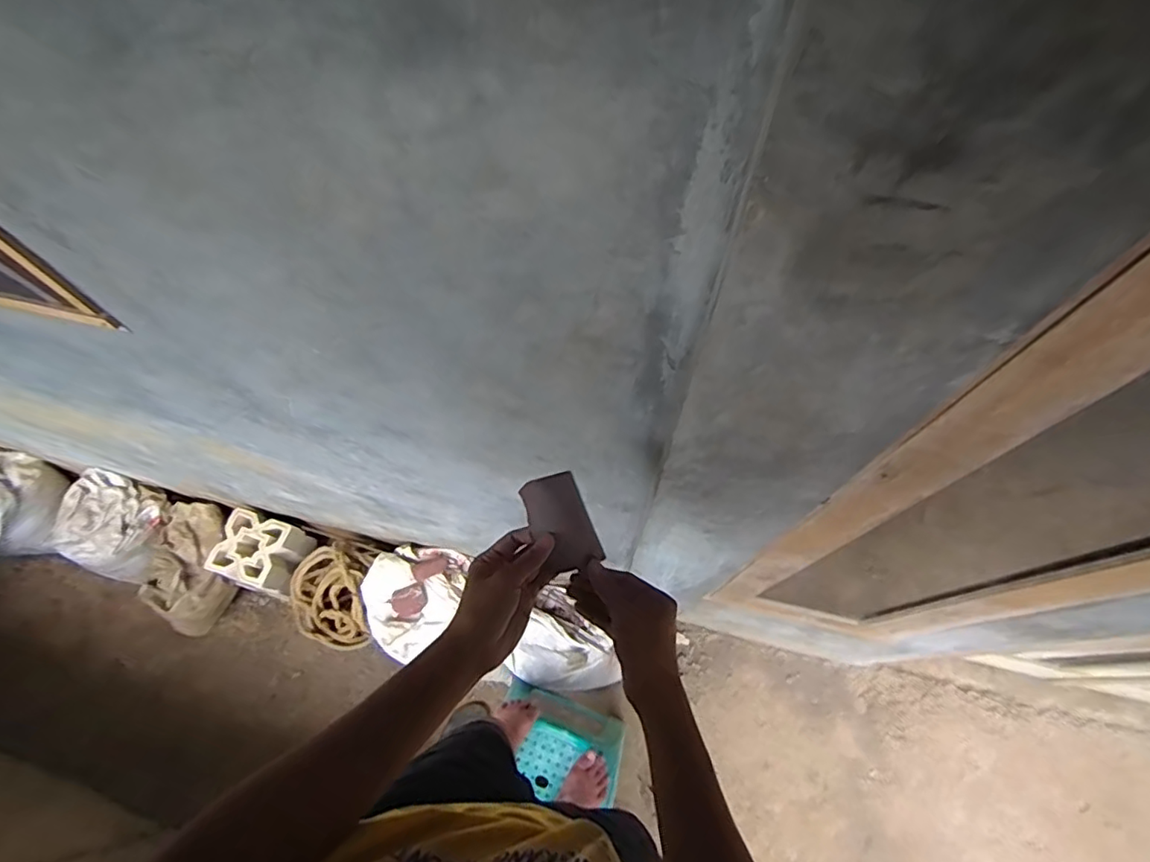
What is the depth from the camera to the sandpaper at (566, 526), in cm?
56.4
